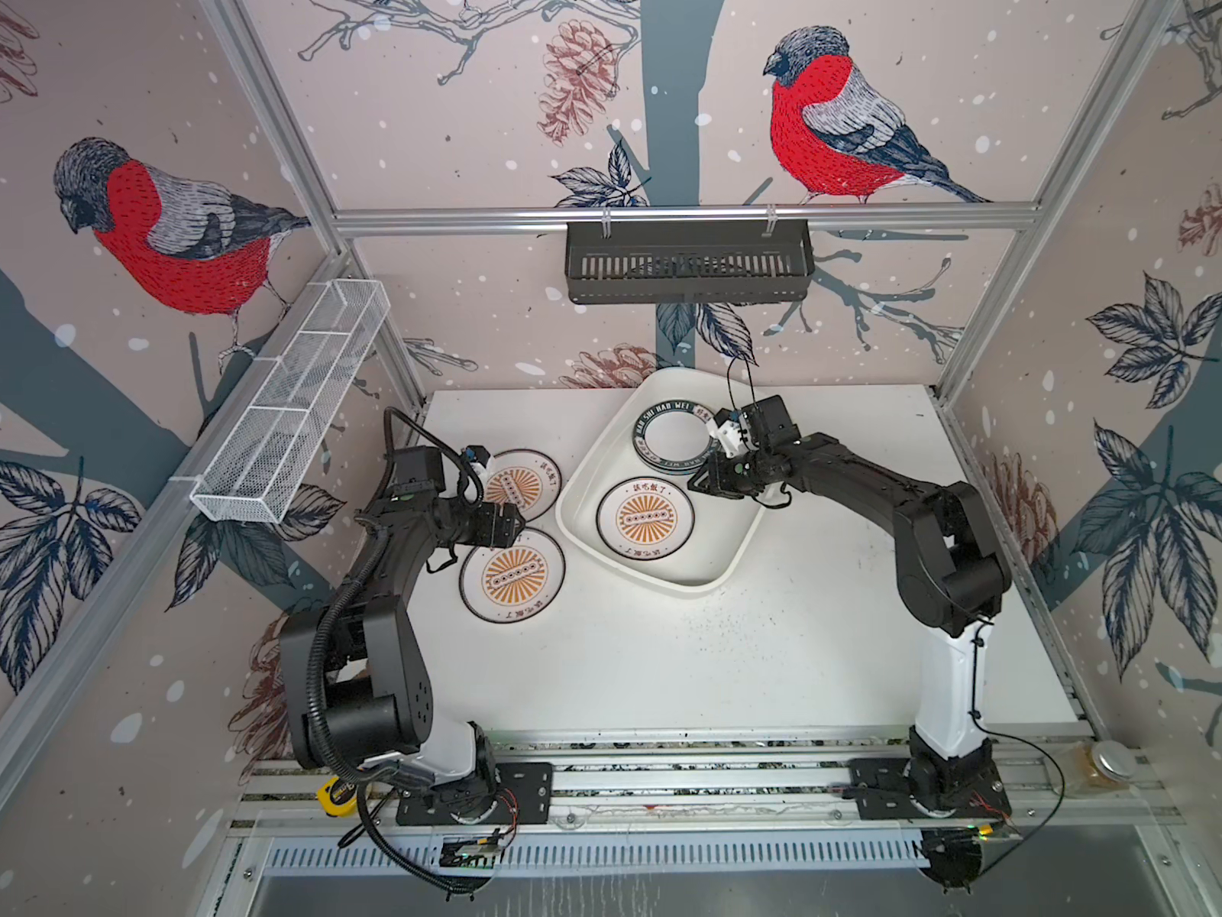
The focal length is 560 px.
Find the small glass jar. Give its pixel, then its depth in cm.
(1102, 766), 67.3 cm
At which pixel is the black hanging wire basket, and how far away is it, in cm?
(639, 267), 106.9 cm
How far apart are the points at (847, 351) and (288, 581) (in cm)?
112.3
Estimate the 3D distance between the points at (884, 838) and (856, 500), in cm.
45.4
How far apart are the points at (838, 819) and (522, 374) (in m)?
0.981
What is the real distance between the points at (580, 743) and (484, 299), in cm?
80.8
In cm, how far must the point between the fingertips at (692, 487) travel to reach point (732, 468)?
11.5
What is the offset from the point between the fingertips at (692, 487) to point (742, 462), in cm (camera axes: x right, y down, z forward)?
7.1, -4.6, -10.4
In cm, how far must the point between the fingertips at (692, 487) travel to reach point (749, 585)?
19.3
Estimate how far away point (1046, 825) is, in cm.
70.4
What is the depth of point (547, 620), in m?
0.904
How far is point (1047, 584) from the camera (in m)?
0.965
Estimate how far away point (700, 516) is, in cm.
101.9
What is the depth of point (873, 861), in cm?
70.4
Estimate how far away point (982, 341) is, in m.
1.138
